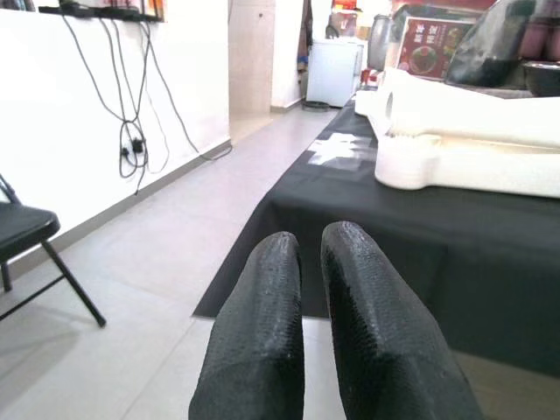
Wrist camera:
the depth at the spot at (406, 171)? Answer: ~28.3 cm
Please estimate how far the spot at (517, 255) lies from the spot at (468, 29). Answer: ~120.4 cm
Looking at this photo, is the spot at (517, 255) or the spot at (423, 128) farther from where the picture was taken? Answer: the spot at (423, 128)
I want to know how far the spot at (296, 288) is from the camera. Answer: ~7.2 cm
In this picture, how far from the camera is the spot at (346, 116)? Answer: ~58.8 cm
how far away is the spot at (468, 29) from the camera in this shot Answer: ~116.1 cm
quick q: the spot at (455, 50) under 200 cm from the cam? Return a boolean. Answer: true
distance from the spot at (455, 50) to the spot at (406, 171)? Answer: ~114.8 cm
